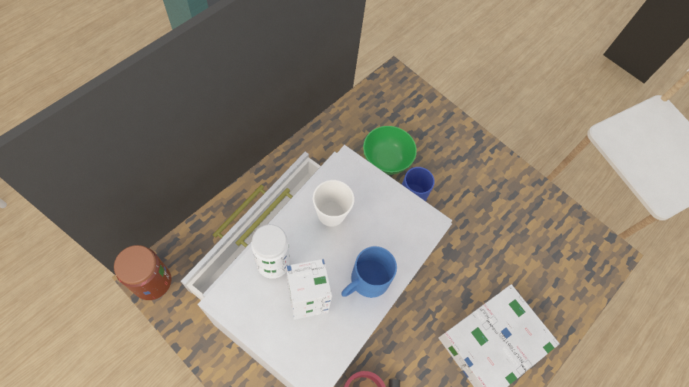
[request] As seen in the photo, which lies farther from the camera: the mug near 372,272 or the spot at 73,380? Answer in a sentence.
[reply] The spot at 73,380 is more distant.
[request] As seen in the photo, which lies farther from the camera: the spot at 247,299 or the spot at 552,347? Answer in a sentence.
[reply] The spot at 552,347 is more distant.
[request] As seen in the photo, which lies farther from the camera: the cup near 333,202 or the spot at 542,101? Answer in a sentence.
[reply] The spot at 542,101 is more distant.
[request] As seen in the photo, which lies farther from the camera: the jar near 142,272 or the spot at 272,142? Answer in a sentence.
[reply] The spot at 272,142 is more distant.
[request] Determine whether the spot at 362,206 is located at a distance greater than 200 cm from the camera. Return a boolean.
[reply] false
